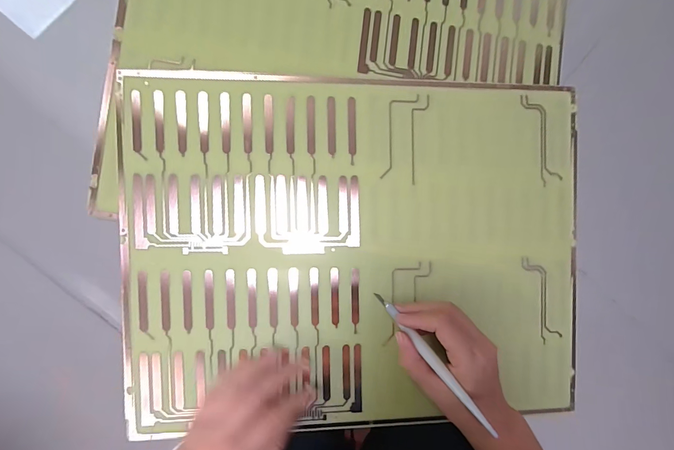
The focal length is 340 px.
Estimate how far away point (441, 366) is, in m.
0.290
